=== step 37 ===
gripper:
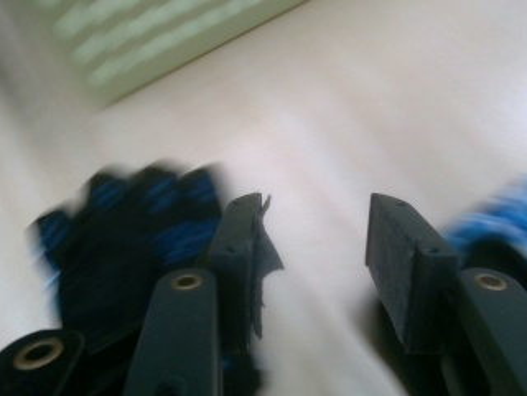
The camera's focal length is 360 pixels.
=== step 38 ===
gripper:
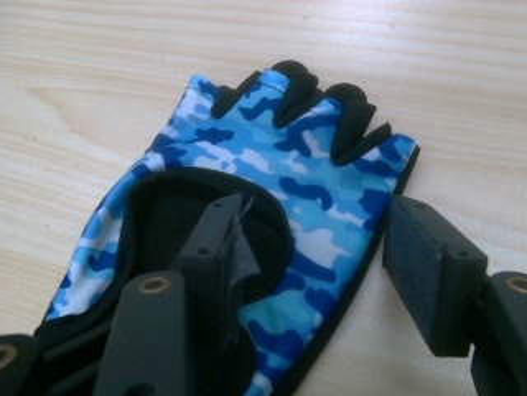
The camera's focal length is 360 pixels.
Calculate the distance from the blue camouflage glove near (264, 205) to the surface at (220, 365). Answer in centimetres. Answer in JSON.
{"result_cm": 3.9}
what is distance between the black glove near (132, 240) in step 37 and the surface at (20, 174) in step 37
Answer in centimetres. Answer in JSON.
{"result_cm": 8.4}
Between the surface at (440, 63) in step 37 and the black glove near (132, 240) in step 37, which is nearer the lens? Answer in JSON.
{"result": "black glove near (132, 240) in step 37"}
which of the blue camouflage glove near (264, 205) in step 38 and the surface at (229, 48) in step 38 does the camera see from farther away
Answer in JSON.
{"result": "surface at (229, 48) in step 38"}
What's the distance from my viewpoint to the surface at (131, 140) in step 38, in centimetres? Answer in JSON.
{"result_cm": 14.8}
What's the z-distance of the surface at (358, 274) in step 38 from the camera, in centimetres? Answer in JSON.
{"result_cm": 10.9}
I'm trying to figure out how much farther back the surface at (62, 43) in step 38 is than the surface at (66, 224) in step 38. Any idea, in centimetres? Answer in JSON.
{"result_cm": 3.8}
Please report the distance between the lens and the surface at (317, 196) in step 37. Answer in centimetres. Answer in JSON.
{"result_cm": 17.3}
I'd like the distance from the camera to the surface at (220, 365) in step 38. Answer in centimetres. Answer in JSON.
{"result_cm": 7.9}
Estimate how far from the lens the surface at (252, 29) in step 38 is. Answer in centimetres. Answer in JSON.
{"result_cm": 16.1}
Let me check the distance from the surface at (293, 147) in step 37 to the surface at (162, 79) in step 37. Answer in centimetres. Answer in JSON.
{"result_cm": 9.0}
